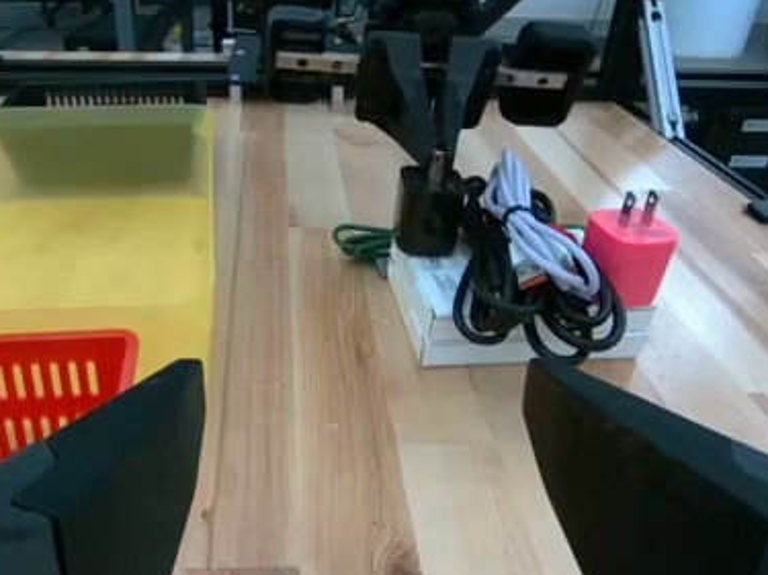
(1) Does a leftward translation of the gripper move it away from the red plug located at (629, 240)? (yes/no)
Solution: yes
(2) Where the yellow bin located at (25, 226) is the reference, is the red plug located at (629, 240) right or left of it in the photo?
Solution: right
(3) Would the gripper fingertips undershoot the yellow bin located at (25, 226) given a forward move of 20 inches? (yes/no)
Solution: no
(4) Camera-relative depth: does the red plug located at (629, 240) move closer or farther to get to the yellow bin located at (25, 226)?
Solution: farther
